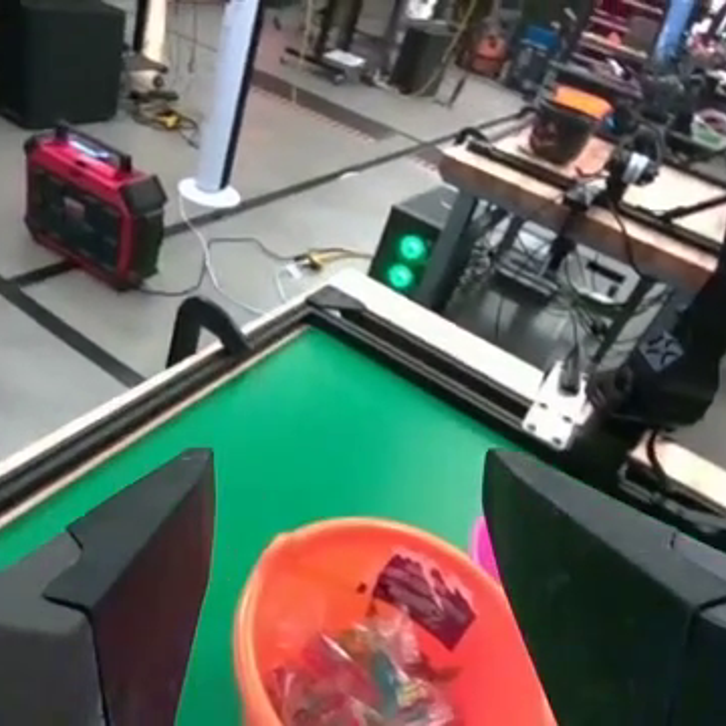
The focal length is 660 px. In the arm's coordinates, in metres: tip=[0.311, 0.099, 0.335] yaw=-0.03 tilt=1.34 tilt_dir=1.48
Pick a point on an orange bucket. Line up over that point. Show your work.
Orange bucket: at (386, 626)
Where the gripper would land: below the picture
Error right in the picture ≈ 0.104 m
Error up in the picture ≈ 0.160 m
Picture right, in the arm's axes = (cos(yaw), sin(yaw)) = (cos(-0.03), sin(-0.03)) = (1.000, -0.030)
Picture up, in the arm's axes = (-sin(yaw), cos(yaw)) = (0.030, 1.000)
Move = error right × picture right + error up × picture up = 0.104 × (1.000, -0.030) + 0.160 × (0.030, 1.000) = (0.109, 0.157) m
Target = tip + move = (0.311, 0.099) + (0.109, 0.157) = (0.420, 0.256) m
Distance to move = √(0.109² + 0.157²) = 0.191 m
Lined up to begin with (within 0.02 m)? 0.191 ≥ 0.02, so no
